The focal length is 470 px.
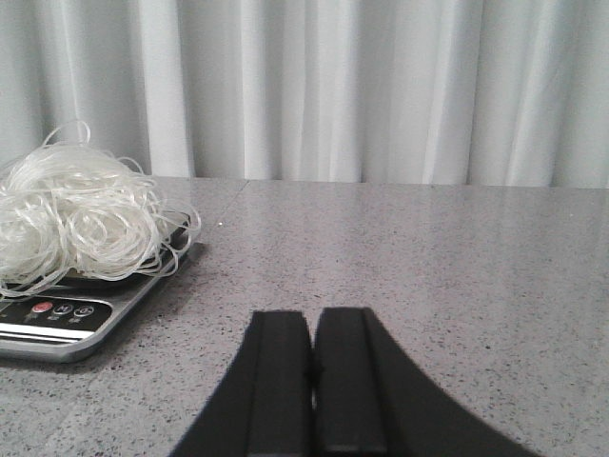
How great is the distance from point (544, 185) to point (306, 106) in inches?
14.35

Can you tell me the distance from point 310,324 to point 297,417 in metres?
0.265

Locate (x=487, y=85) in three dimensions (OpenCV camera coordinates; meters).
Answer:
(0.261, -0.185, 0.661)

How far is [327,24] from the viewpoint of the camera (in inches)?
25.75

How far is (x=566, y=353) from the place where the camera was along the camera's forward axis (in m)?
0.302

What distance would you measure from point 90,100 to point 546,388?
0.689m

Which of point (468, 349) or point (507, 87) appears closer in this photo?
point (468, 349)

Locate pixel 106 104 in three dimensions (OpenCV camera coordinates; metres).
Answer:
(-0.299, -0.173, 0.723)

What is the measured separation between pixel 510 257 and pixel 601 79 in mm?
360

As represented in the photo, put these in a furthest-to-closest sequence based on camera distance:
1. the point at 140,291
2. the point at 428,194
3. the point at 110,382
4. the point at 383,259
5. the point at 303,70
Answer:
the point at 303,70, the point at 428,194, the point at 383,259, the point at 140,291, the point at 110,382

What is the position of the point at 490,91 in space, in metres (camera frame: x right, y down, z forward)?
(0.265, -0.176, 0.663)

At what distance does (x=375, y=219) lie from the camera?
0.544m

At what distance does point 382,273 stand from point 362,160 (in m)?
0.329

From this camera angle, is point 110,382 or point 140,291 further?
point 140,291

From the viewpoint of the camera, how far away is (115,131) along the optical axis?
0.742 meters

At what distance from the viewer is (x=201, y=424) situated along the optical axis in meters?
0.069

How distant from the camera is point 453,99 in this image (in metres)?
0.656

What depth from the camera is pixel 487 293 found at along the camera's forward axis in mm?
377

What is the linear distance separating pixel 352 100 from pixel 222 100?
20.1cm

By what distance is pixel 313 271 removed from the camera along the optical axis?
41.0 centimetres

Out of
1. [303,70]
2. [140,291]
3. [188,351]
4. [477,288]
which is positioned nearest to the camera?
[188,351]

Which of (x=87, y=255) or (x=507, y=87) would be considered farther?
(x=507, y=87)

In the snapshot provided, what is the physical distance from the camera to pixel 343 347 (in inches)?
3.62
